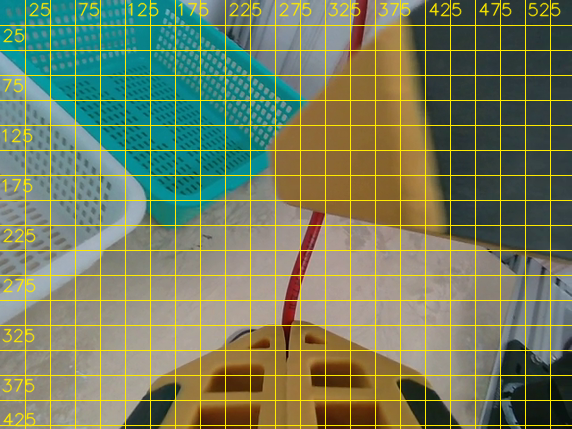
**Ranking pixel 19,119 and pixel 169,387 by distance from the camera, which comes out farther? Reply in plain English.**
Comparing how far pixel 19,119 and pixel 169,387 are from the camera, the farther is pixel 19,119.

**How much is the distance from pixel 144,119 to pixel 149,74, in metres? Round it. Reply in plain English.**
distance from pixel 144,119 to pixel 149,74 is roughly 0.11 m

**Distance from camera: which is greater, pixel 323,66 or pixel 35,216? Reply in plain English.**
Of pixel 323,66 and pixel 35,216, the more distant from the viewpoint is pixel 323,66.

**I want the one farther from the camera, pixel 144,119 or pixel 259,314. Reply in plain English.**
Of pixel 144,119 and pixel 259,314, the one with the larger depth is pixel 144,119.

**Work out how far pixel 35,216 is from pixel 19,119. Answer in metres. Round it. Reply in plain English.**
The segment joining pixel 35,216 and pixel 19,119 has a length of 0.09 m.

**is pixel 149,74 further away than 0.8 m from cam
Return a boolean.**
False

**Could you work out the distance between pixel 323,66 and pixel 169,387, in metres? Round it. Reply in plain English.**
From pixel 323,66 to pixel 169,387 it is 0.72 m.

